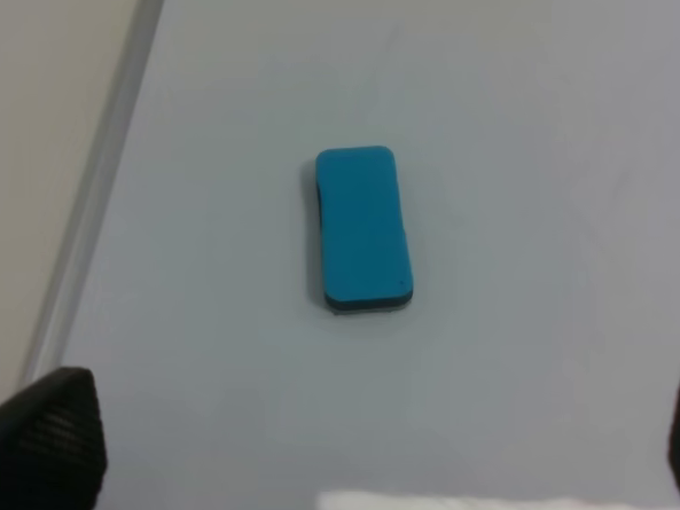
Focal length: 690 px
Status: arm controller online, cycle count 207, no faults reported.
Could you work out the distance between the spot at <185, 116> and the eraser at <361, 227> in inches? -> roughly 5.2 inches
Let me check the distance from the spot at <487, 452> to the spot at <625, 484>. [inches] -> roughly 2.3 inches
What's the distance between the spot at <129, 432> and the spot at <140, 370> in inches? -> roughly 1.2 inches
Given 32 inches, is the eraser at <361, 227> nearer the camera than that? -> yes
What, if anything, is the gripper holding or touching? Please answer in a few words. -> Nothing at all.
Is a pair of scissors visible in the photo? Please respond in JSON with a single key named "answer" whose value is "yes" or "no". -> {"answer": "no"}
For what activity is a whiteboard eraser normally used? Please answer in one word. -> Erasing
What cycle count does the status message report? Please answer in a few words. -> 207 cycles.
